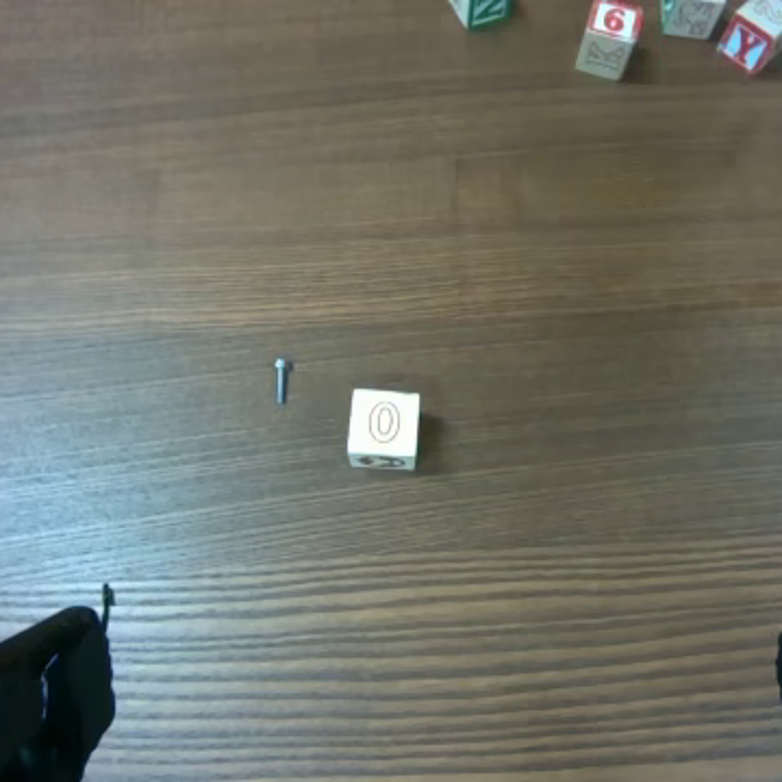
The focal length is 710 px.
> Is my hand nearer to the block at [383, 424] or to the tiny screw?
The block.
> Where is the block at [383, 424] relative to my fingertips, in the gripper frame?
Left by 0.034 m, down by 0.079 m, forward by 0.207 m.
